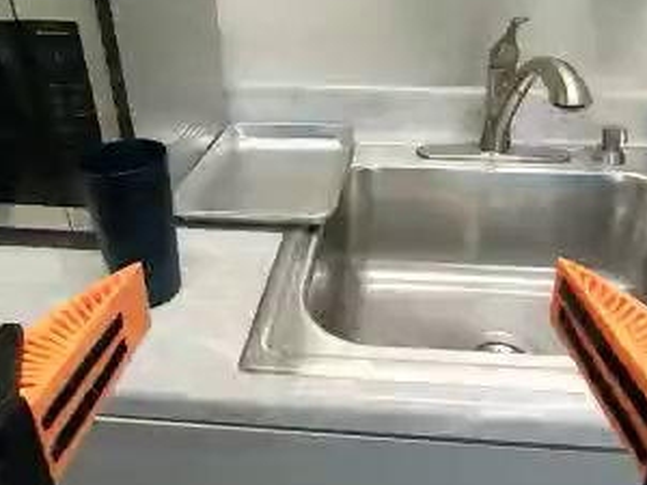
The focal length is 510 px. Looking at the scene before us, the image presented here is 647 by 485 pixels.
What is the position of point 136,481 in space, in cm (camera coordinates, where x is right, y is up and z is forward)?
(-18.3, -23.2, 55.7)

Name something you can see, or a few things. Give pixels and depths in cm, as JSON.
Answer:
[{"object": "sink", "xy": [443, 261], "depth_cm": 91.1}]

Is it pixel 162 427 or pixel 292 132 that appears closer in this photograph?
pixel 162 427

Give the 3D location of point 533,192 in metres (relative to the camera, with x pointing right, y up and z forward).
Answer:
(0.347, 0.082, 0.839)

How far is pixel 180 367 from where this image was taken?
52.5cm

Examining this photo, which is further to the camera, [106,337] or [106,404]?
[106,404]

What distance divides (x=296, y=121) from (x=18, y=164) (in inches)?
18.90

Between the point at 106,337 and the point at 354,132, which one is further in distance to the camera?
the point at 354,132

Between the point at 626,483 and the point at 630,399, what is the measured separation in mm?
445

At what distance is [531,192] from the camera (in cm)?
83.9

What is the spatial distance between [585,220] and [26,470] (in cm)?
88.5

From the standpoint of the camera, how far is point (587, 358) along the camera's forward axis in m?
0.16

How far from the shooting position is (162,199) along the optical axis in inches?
20.93

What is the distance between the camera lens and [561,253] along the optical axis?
0.88 meters

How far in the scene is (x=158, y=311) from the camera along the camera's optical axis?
58.3 centimetres

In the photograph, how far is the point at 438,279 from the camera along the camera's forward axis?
2.970 feet

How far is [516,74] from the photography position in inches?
28.84

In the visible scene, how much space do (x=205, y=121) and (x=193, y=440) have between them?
19.63 inches
